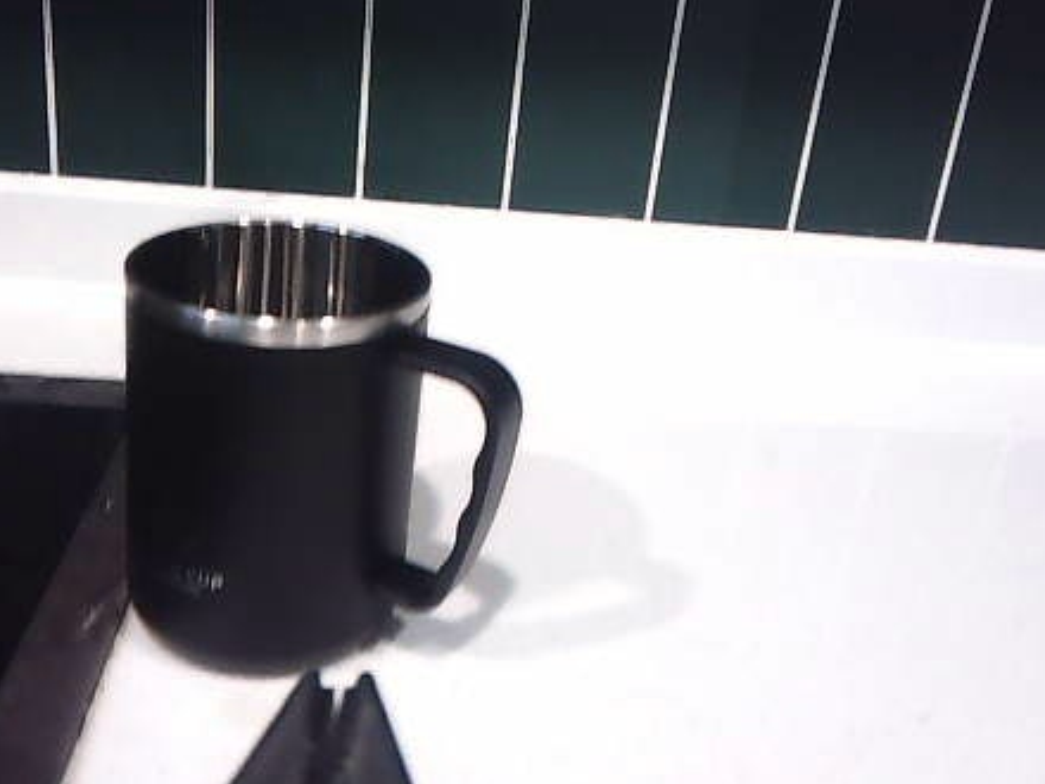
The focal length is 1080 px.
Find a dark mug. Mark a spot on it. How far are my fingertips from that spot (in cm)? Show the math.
Where the fingertips would meet: pixel (349, 716), depth ≈ 9.6 cm
Dark mug: pixel (281, 352), depth ≈ 26.6 cm
Forward = object depth - fingertip depth = 26.6 - 9.6 = 17.0 cm
Right of the fingertips ≈ -3.3 cm
Down from the fingertips ≈ -2.3 cm
Total distance = √(forward² + right² + down²) = √(17.0² + (-3.3)² + (-2.3)²) = 17.5 cm
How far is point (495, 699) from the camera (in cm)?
30.5
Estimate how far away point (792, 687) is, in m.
0.321
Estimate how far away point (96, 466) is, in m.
0.440
